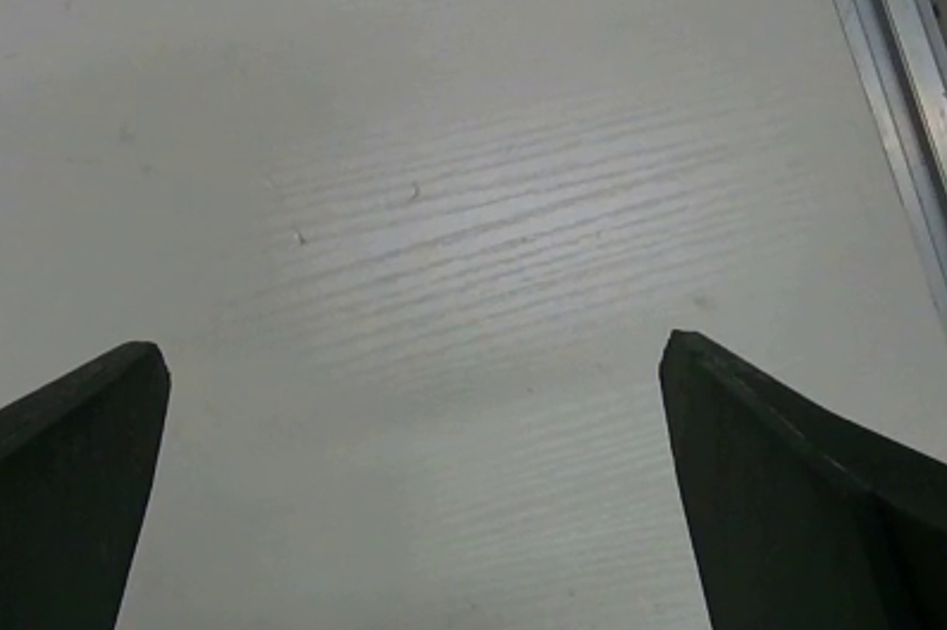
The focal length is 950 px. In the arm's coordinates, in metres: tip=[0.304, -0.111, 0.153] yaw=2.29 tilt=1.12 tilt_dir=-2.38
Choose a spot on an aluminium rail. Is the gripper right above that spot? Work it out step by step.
Aluminium rail: at (919, 87)
Spot straight below the gripper: (468, 409)
Gap right in the image ≈ 0.146 m
Gap up in the image ≈ 0.100 m
Image right, in the arm's axes = (cos(yaw), sin(yaw)) = (cos(2.29), sin(2.29)) = (-0.659, 0.752)
Image up, in the arm's axes = (-sin(yaw), cos(yaw)) = (-0.752, -0.659)
Move = gap right × image right + gap up × image up = 0.146 × (-0.659, 0.752) + 0.100 × (-0.752, -0.659) = (-0.171, 0.044) m
New position = tip + move = (0.304, -0.111) + (-0.171, 0.044) = (0.133, -0.067) m
Length of the move = √((-0.171)² + 0.044²) = 0.177 m
Lined up (within 0.02 m)? 0.177 ≥ 0.02, so no
